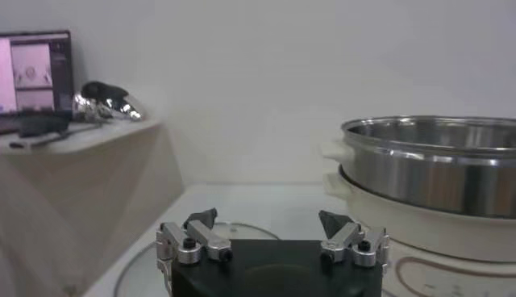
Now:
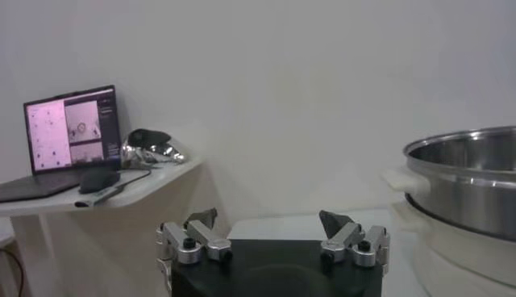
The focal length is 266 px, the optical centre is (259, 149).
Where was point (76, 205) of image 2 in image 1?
[10, 146]
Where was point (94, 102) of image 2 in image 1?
[46, 47]
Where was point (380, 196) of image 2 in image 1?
[329, 173]
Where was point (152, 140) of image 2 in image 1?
[108, 94]
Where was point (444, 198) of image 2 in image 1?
[364, 166]
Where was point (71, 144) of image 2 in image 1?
[17, 89]
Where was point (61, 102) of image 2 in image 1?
[6, 40]
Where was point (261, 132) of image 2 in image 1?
[222, 99]
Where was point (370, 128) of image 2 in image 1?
[326, 107]
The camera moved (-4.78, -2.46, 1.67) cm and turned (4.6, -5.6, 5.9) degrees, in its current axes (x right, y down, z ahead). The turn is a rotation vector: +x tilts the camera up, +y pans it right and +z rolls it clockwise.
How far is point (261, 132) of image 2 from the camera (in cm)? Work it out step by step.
In image 1: (222, 99)
Lens distortion: small
With the camera's turn undone = (222, 99) rotated by (-4.6, 5.6, -5.9) degrees = (245, 124)
Disparity in x = 245 - 261 = -16 px
Pixels from centre = 245 - 259 = -14 px
Depth = (focal length × move right - pixels from centre × move ahead) / disparity = (266 × (-4.78) - (-14) × 1.67) / (-16) = (-1271.48 - (-23.38)) / (-16) = -1248.1 / (-16) = 78.0 cm
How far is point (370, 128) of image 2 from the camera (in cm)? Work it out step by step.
In image 1: (326, 107)
Lens distortion: small
With the camera's turn undone = (326, 107) rotated by (-4.6, 5.6, -5.9) degrees = (350, 120)
Disparity in x = 350 - 370 = -20 px
Pixels from centre = 350 - 259 = 91 px
Depth = (focal length × move right - pixels from centre × move ahead) / disparity = (266 × (-4.78) - 91 × 1.67) / (-20) = (-1271.48 - 151.97) / (-20) = -1423.45 / (-20) = 71.2 cm
